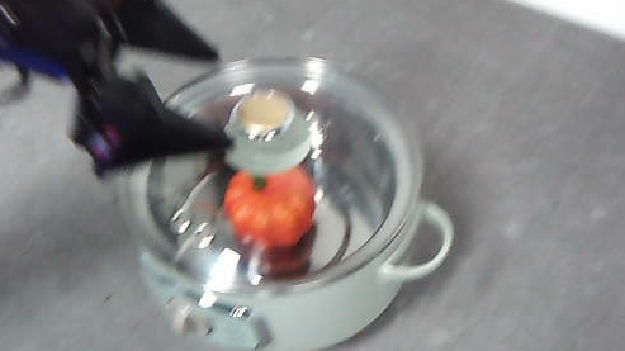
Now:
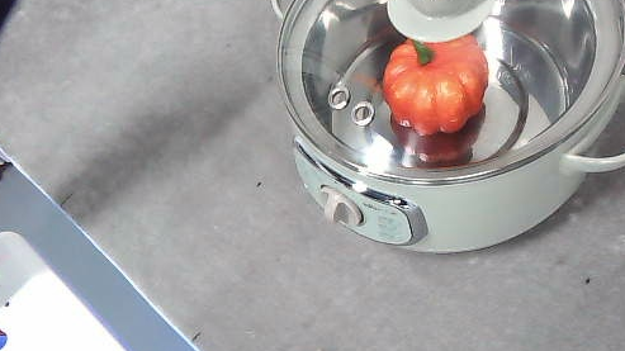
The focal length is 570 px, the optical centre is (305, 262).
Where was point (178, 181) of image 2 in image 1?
[18, 301]
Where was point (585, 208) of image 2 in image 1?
[408, 308]
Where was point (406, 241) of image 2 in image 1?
[253, 347]
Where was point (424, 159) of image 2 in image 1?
[265, 271]
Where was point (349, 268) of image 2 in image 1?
out of view
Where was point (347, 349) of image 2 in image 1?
out of view
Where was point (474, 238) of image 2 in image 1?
[316, 340]
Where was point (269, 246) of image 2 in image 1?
out of view
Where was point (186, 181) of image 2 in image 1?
[28, 300]
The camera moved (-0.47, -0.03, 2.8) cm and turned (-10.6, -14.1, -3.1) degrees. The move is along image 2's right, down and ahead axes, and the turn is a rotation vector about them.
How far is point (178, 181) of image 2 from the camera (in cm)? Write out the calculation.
Match in image 1: (18, 301)
Lens distortion: small
Without the rotation = (18, 301) rotated by (10.6, 14.1, 3.1) degrees = (178, 185)
Disparity in y = 185 - 181 = 4 px, too small to triangulate
Estimated depth ≈ 57.9 cm
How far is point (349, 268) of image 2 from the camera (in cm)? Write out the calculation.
Match in image 1: out of view, so can't triangulate
Estimated depth ≈ 50.3 cm
